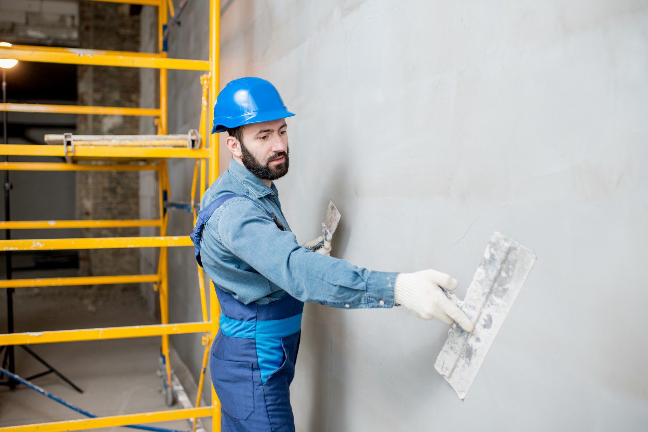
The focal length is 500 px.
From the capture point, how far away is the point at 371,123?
5.12ft

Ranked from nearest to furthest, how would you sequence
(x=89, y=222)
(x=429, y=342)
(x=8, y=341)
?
(x=429, y=342), (x=8, y=341), (x=89, y=222)

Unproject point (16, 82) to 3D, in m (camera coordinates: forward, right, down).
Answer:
(9.48, -5.78, -2.51)

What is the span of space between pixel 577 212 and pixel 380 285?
1.41 ft

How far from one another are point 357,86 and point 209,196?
623 millimetres

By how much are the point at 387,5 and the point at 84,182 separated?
24.1 feet

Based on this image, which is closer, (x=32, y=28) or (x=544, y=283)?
(x=544, y=283)

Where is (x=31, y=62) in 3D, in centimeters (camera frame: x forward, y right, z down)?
(877, -508, -267)

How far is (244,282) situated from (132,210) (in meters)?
6.67

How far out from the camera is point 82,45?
7.50m

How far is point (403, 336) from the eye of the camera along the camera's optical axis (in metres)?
1.44

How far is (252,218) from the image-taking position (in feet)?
4.44

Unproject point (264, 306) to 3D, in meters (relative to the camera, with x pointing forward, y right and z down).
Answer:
(1.64, -0.19, 0.30)

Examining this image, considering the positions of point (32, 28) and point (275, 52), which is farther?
point (32, 28)

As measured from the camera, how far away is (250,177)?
1670 millimetres

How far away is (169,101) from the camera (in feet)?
17.6

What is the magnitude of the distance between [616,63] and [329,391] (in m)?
1.48

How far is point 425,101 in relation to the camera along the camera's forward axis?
130 cm

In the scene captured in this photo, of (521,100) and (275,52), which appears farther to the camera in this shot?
(275,52)

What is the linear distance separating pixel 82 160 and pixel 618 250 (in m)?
3.31

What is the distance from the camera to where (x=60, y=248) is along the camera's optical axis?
2.22m

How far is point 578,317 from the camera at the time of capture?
2.99 ft

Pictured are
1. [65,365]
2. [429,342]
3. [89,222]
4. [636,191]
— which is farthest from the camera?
[65,365]
